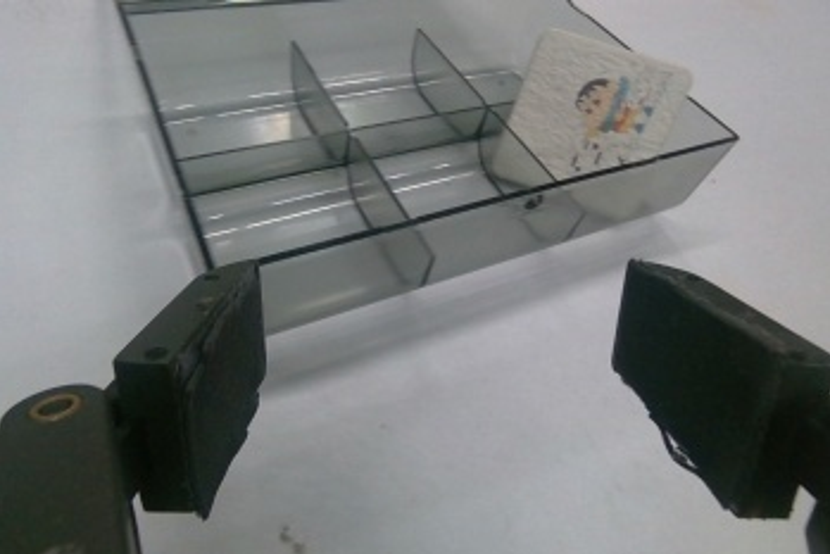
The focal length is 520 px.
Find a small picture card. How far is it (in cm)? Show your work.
Location: (602, 96)
Opposite edges: (523, 87), (664, 139)
Span in pixels = sqrt((664 - 523)^2 + (139 - 87)^2) = 150 px
Actual span ≈ 5.6 cm
Distance from the camera = focal length * actual span / span in pixels = 520 * 5.6 / 150 = 19.4 cm
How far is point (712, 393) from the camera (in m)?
0.073
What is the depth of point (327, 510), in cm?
13.0
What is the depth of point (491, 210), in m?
0.141
